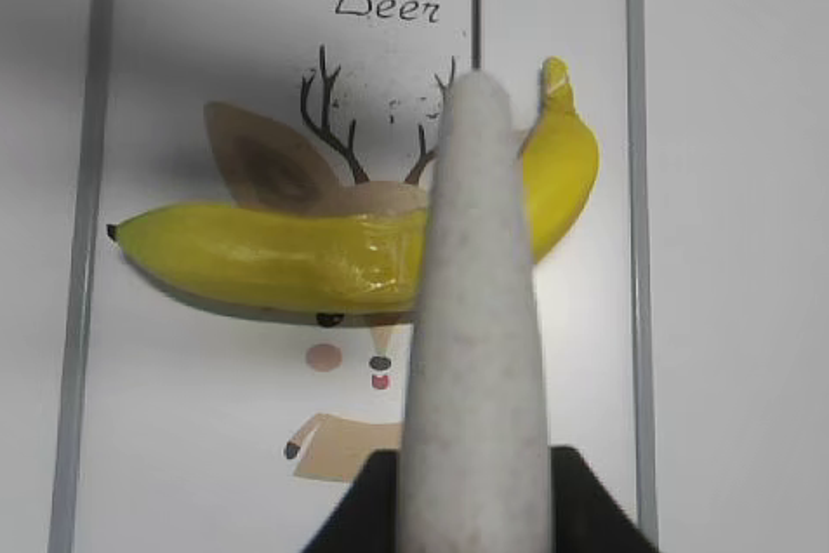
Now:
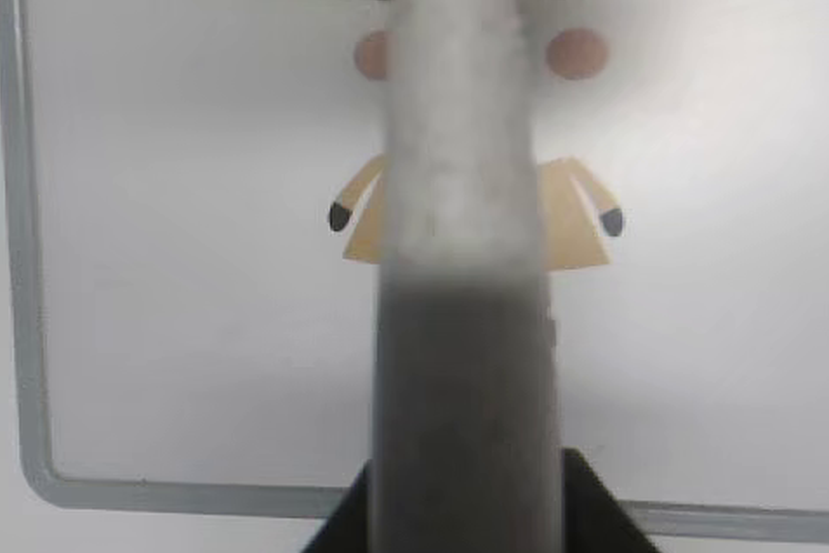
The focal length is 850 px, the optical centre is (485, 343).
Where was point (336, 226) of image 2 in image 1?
[289, 456]
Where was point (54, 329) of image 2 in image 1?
[81, 531]
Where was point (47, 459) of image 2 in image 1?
out of view
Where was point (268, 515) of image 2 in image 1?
out of view
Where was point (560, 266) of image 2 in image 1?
hidden
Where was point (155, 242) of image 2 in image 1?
[164, 469]
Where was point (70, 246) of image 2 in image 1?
[101, 473]
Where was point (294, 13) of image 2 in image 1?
[270, 332]
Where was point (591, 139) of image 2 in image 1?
hidden
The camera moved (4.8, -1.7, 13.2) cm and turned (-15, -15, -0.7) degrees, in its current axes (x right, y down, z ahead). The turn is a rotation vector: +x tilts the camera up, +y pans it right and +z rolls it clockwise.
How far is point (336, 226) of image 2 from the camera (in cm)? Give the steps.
Same point in image 1: (289, 456)
Lens distortion: small
Without the rotation = (289, 456) rotated by (15, 15, 0.7) degrees = (516, 230)
Parallax in x = 516 - 336 = 180 px
Pixels from centre = 516 - 485 = 31 px
Depth = (focal length * move right - pixels from centre * move ahead) / parallax = (850 * 4.8 - 31 * 13.2) / 180 = (4080 - 409.2) / 180 = 3670.8 / 180 = 20.4 cm
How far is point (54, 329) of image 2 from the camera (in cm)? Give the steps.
Same point in image 1: (81, 531)
Lens distortion: small
Without the rotation = (81, 531) rotated by (15, 15, 0.7) degrees = (334, 295)
Parallax in x = 334 - 54 = 280 px
Pixels from centre = 334 - 485 = -151 px
Depth = (focal length * move right - pixels from centre * move ahead) / parallax = (850 * 4.8 - (-151) * 13.2) / 280 = (4080 - (-1993.2)) / 280 = 6073.2 / 280 = 21.7 cm
